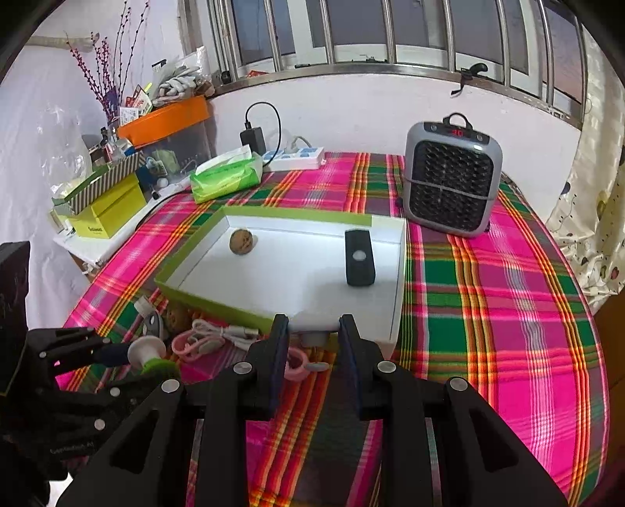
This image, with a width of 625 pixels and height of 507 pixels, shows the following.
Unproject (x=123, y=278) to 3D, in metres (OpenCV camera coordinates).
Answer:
(-0.288, 0.026, 0.287)

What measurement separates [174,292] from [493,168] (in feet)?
1.16

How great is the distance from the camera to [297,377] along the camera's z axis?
0.534 feet

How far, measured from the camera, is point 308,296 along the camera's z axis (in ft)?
0.75

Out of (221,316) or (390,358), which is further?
(221,316)

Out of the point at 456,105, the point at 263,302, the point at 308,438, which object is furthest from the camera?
the point at 456,105

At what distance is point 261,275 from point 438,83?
0.53 meters

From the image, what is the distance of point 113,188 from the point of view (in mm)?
378

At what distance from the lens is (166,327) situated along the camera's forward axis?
19.7 cm

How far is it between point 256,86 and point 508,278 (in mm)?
667

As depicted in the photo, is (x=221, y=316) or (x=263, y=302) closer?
(x=221, y=316)

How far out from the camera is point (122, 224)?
42.6 cm

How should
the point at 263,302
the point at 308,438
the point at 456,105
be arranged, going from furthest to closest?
the point at 456,105 > the point at 263,302 > the point at 308,438

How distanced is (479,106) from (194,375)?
67.4 cm

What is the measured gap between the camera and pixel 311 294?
229 millimetres

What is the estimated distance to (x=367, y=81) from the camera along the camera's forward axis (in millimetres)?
415

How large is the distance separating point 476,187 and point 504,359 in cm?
17.7

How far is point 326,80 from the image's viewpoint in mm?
442

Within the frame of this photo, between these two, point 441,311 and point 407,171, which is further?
point 407,171

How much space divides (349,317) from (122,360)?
170mm

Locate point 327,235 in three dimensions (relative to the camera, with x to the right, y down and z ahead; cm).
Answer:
(2.0, -3.1, 28.8)

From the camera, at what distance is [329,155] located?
516 mm

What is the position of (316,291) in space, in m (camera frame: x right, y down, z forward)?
(0.006, 0.029, 0.231)
